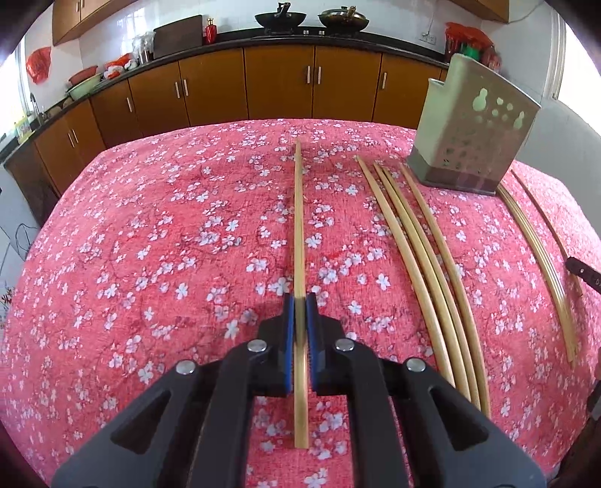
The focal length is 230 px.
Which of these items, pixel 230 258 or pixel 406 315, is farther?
pixel 230 258

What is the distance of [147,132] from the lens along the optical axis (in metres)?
1.169

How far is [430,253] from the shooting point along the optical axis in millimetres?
149

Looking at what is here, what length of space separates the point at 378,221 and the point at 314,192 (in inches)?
2.31

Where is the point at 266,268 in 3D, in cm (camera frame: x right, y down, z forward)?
(-2.0, 1.5, 14.3)

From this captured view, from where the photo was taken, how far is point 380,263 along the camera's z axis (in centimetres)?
14.8

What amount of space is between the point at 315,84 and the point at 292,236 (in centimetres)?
128.4

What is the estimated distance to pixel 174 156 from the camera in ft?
0.766

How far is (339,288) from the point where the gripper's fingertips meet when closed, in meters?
0.026

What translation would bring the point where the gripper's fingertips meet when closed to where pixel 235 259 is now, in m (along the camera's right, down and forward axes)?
(-0.041, -0.025, 0.017)

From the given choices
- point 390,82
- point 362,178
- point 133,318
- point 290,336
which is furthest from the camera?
point 390,82

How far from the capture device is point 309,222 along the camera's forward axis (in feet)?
0.554

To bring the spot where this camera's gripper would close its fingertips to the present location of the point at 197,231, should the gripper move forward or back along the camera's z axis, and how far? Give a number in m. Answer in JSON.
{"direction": "forward", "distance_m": 0.030}

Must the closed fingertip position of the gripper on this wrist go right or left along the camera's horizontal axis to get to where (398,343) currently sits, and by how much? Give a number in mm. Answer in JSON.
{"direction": "right", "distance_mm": 57}

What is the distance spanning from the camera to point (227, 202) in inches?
7.07

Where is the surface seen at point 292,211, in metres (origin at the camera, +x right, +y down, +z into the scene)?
(-0.005, -0.026, 0.176)

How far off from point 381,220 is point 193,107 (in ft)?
4.670

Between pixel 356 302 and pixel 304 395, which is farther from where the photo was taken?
pixel 356 302

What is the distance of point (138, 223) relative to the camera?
0.543 ft

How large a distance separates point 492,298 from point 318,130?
0.268m

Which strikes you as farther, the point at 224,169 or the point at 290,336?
the point at 224,169

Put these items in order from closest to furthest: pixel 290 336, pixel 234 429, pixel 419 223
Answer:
pixel 234 429
pixel 290 336
pixel 419 223

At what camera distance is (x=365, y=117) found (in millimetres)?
1240

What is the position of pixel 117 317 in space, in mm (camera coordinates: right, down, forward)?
(-122, 48, 113)

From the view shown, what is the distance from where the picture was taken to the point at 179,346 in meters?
0.108

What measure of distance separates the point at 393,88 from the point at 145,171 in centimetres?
141.3

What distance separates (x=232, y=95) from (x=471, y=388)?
4.788ft
